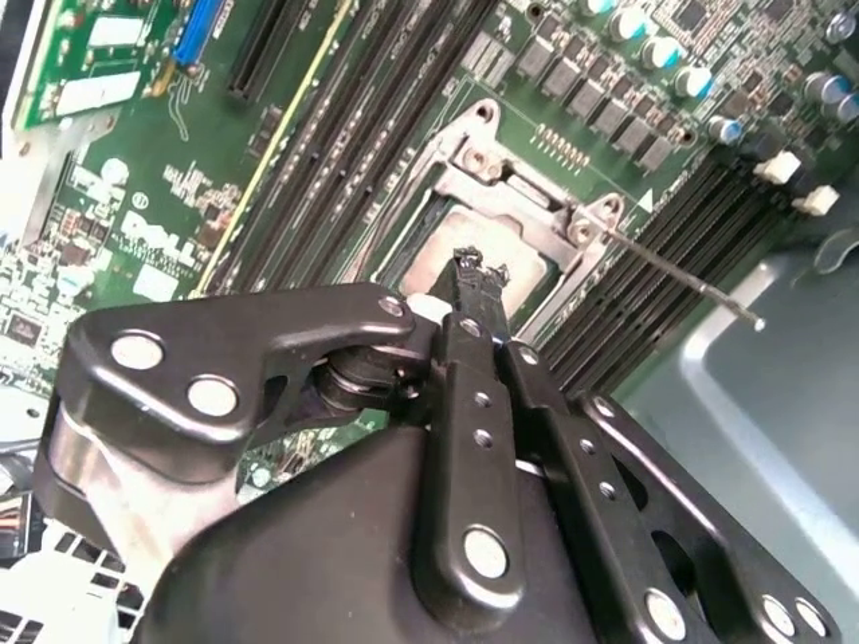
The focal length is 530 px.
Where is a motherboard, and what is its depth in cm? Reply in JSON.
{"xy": [273, 144], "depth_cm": 14.2}
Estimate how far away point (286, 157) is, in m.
0.172
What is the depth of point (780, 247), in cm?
19.6
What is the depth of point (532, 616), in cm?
6.6
